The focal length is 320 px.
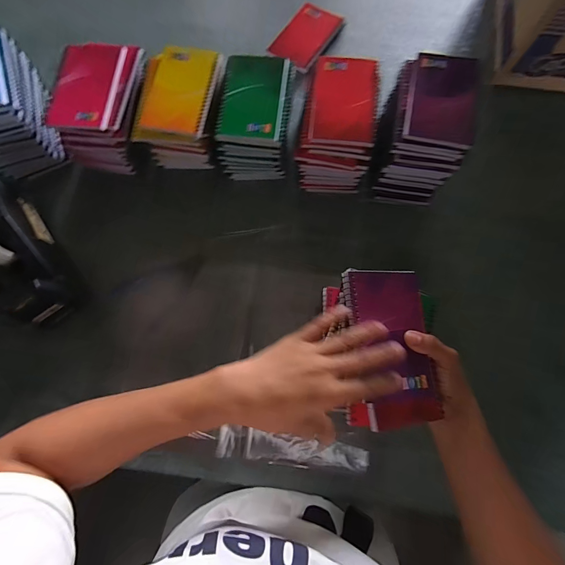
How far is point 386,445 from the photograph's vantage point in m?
0.41

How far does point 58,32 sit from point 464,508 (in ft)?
3.48

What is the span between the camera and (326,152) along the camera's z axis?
0.42 m

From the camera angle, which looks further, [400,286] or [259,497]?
[259,497]

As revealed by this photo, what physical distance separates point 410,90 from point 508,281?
11.35 inches

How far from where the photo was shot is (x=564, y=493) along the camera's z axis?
0.39 meters

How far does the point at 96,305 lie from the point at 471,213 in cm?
57.9

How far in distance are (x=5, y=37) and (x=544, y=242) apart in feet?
2.56

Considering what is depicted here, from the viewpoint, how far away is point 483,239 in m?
0.49

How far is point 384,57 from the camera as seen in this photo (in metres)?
0.55

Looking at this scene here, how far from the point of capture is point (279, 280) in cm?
46.7

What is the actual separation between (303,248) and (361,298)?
17.4 cm

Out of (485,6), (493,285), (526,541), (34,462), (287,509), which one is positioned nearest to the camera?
(34,462)

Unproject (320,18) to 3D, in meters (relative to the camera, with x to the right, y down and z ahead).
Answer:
(0.068, -0.475, 0.581)

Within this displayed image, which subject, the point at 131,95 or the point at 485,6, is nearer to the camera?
the point at 131,95

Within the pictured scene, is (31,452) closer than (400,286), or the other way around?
(31,452)

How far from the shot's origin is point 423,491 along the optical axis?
1.217ft

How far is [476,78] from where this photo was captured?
422 millimetres

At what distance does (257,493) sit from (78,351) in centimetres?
29.7

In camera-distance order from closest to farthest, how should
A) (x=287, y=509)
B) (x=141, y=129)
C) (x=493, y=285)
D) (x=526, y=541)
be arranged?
1. (x=526, y=541)
2. (x=287, y=509)
3. (x=141, y=129)
4. (x=493, y=285)

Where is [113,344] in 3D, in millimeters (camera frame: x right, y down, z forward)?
(-229, 83, 437)

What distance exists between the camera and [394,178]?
0.45 metres

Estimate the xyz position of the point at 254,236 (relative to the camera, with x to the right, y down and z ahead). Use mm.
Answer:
(-41, -69, 483)
